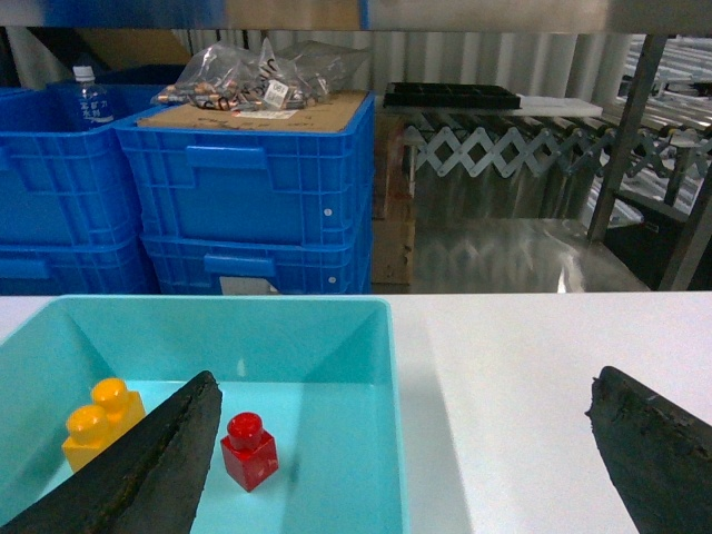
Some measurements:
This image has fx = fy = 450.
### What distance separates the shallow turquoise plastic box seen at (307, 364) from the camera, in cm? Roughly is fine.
roughly 44 cm

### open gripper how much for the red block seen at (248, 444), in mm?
roughly 43 mm

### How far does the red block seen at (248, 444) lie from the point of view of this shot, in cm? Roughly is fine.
roughly 34 cm

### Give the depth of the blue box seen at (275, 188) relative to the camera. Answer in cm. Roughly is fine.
roughly 60 cm

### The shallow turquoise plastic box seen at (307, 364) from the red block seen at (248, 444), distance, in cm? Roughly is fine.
roughly 12 cm

